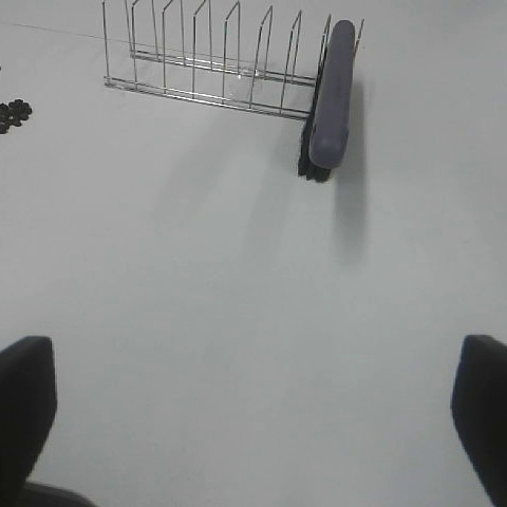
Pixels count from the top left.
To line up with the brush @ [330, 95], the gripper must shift right.
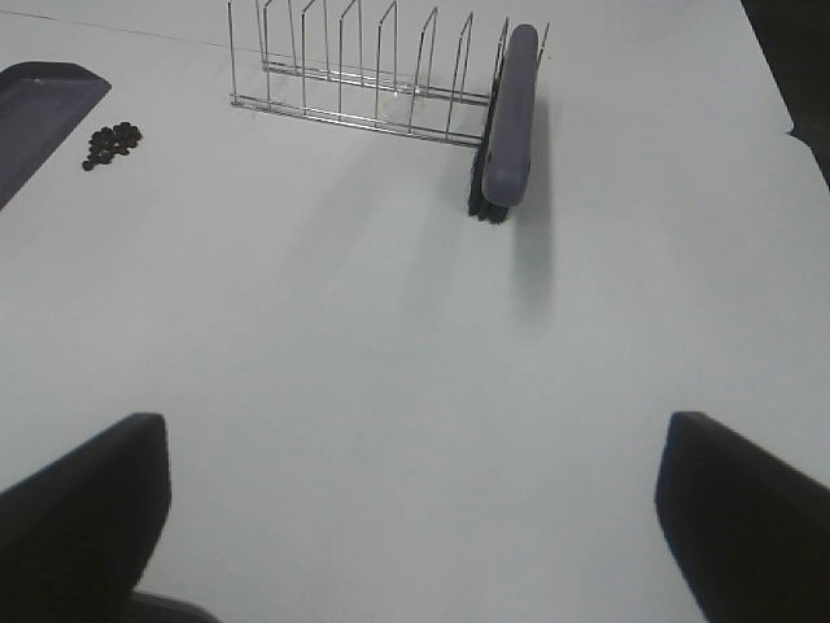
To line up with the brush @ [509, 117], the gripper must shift right.
